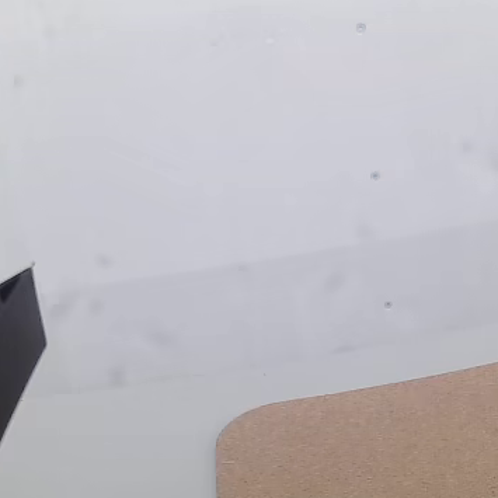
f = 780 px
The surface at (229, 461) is 0.0 cm above the table.
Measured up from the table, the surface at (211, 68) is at 12.9 cm.
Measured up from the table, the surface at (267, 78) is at 11.1 cm.
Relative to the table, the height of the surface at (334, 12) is 16.4 cm.
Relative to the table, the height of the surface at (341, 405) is 0.0 cm.
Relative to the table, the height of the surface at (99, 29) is 18.3 cm.
